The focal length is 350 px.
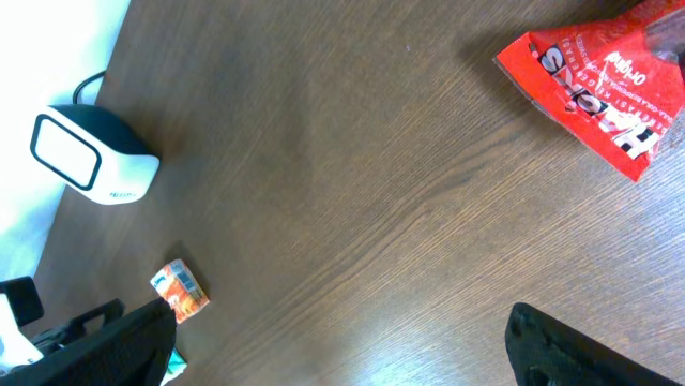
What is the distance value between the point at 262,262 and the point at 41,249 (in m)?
0.539

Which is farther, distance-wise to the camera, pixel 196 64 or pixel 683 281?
pixel 196 64

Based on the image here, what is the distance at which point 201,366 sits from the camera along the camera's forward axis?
520 mm

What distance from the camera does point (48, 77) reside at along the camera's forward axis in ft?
1.391

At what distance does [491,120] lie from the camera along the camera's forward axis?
0.278 metres

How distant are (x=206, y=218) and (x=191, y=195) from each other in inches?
1.39

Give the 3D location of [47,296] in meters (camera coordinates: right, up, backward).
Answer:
(-0.587, -0.210, -0.692)

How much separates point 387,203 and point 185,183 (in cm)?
27.1

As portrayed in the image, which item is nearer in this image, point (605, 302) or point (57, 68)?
point (605, 302)

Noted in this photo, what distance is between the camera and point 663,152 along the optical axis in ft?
0.778

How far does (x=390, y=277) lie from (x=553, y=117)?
20.4cm

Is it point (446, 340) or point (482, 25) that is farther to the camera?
point (446, 340)

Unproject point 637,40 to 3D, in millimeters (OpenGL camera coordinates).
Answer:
(173, 88, -200)

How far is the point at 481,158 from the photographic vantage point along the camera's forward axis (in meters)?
0.287

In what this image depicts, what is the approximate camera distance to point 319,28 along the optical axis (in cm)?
32.3

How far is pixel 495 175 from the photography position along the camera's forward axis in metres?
0.286

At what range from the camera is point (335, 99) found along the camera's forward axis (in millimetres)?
332

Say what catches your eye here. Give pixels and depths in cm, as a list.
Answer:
- scanner (91,156): 40.5 cm
- box (178,290): 45.9 cm
